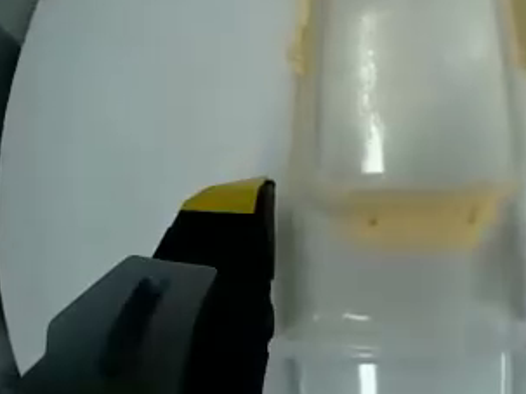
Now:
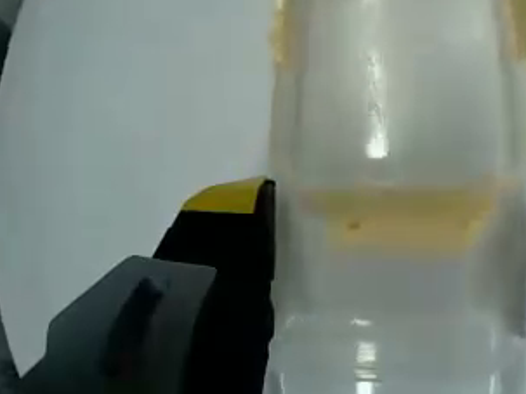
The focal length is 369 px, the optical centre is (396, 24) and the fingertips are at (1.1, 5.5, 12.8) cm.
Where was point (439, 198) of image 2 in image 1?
[444, 197]
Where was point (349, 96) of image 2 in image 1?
[361, 103]
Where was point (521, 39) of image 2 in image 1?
[523, 51]
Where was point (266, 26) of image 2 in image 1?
[284, 41]
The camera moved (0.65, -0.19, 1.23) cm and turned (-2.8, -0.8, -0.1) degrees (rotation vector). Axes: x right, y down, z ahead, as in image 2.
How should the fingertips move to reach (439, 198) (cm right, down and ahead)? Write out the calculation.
Same point in image 1: (444, 197)
Lens distortion: too large to triangulate
Depth ~ 13.6 cm
Right of the camera ~ 1.8 cm
Down from the camera ~ 7.0 cm
From the fingertips = (right, down, depth) - fingertips = (1.8, 7.0, 13.6) - (1.1, 5.5, 12.8) = (0.7, 1.5, 0.8) cm
Is that point where the fingertips would close? maybe
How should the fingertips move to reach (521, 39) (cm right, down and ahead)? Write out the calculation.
Same point in image 1: (523, 51)
Lens distortion: small
With the camera's turn undone = (523, 51) rotated by (2.8, 0.8, 0.1) degrees = (528, 33)
Parallax in x = 528 - 521 = 7 px, too small to triangulate
Depth ~ 16.7 cm
Right of the camera ~ 5.9 cm
Down from the camera ~ 0.7 cm
From the fingertips = (right, down, depth) - fingertips = (5.9, 0.7, 16.7) - (1.1, 5.5, 12.8) = (4.8, -4.8, 3.9) cm
Is that point where the fingertips would close? no
